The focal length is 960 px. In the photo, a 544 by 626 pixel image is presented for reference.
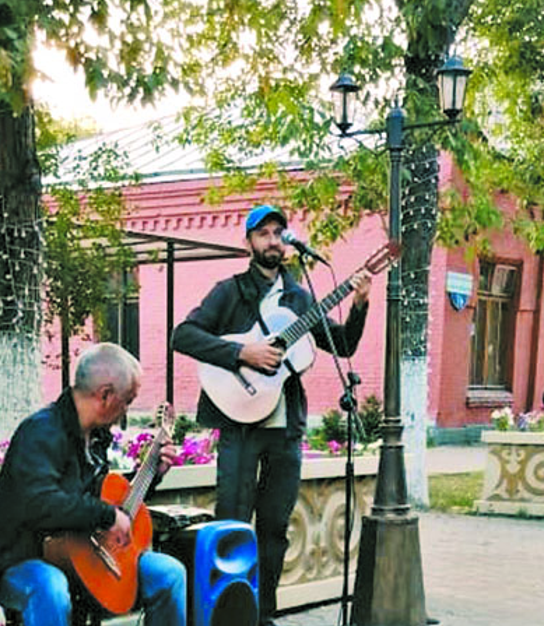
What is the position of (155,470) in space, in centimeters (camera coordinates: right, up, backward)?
(-51, -68, -413)

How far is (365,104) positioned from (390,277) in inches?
190

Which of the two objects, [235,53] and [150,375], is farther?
[150,375]

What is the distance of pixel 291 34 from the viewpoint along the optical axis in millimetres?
9716

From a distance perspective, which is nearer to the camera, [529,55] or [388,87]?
[388,87]

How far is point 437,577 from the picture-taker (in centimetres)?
695

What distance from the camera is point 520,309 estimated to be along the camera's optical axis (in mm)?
19367

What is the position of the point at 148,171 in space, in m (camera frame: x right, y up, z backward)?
(-2.67, 3.08, -20.79)

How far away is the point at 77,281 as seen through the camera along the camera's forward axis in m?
13.0

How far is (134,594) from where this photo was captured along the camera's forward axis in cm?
395

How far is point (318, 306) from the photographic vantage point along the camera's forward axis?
4.75 m

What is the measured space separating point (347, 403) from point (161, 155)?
705 inches

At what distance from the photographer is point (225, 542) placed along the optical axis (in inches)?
176

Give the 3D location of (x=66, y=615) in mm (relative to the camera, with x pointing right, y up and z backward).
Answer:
(-791, -1166, -3624)

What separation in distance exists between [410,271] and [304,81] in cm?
221

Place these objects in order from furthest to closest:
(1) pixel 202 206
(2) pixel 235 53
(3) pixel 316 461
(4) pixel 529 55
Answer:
(1) pixel 202 206
(4) pixel 529 55
(2) pixel 235 53
(3) pixel 316 461

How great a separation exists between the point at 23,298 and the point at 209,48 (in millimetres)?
4339

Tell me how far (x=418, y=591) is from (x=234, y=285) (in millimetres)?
2075

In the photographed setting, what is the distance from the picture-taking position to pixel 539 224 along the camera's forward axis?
38.4 ft

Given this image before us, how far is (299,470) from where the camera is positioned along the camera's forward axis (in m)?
5.01

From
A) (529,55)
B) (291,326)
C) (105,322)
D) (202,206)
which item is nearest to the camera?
(291,326)

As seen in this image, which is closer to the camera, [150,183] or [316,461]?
[316,461]

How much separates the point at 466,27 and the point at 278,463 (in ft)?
27.5
